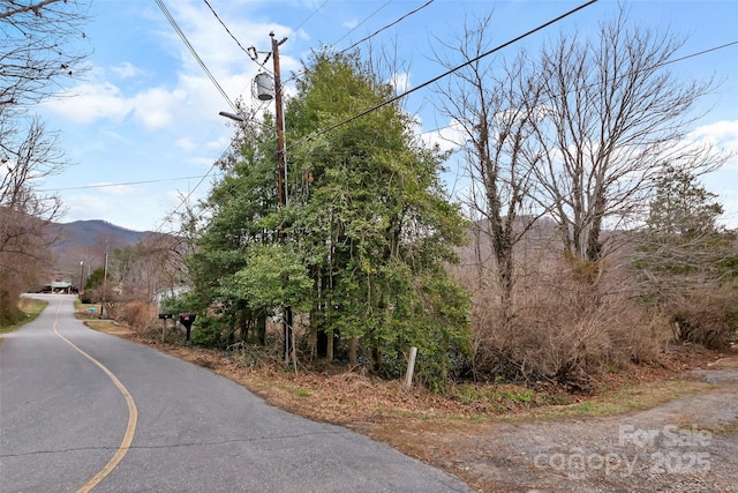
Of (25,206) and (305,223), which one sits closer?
(305,223)

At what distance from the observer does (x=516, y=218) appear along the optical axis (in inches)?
583

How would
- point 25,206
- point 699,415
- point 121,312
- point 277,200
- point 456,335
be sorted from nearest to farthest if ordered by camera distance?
point 699,415 < point 456,335 < point 277,200 < point 25,206 < point 121,312

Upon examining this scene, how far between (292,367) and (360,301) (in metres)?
2.70

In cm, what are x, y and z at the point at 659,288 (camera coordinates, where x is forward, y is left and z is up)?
(1391, -995, -142)

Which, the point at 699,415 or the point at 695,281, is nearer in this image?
the point at 699,415

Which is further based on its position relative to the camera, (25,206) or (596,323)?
(25,206)

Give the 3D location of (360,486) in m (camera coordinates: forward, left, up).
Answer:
(3.80, 0.08, -2.25)

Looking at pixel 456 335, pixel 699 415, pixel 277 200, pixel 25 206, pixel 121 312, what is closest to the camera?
pixel 699 415

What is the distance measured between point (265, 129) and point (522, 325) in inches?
404

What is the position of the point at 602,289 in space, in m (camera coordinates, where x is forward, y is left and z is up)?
(12.61, -7.26, -1.33)

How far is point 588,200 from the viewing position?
15133 millimetres

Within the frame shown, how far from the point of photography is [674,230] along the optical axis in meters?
14.7

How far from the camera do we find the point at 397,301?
32.5 ft

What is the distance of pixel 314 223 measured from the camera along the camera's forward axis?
33.3ft

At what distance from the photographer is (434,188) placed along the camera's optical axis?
35.4ft

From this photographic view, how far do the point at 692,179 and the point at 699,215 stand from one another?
1496 millimetres

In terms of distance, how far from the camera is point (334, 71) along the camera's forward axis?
11.7 metres

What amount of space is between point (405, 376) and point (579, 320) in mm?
4979

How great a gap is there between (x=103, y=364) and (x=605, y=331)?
14.5 meters

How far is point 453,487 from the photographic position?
12.5 feet

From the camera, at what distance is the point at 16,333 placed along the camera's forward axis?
2694 cm

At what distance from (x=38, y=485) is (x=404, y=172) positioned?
831 cm
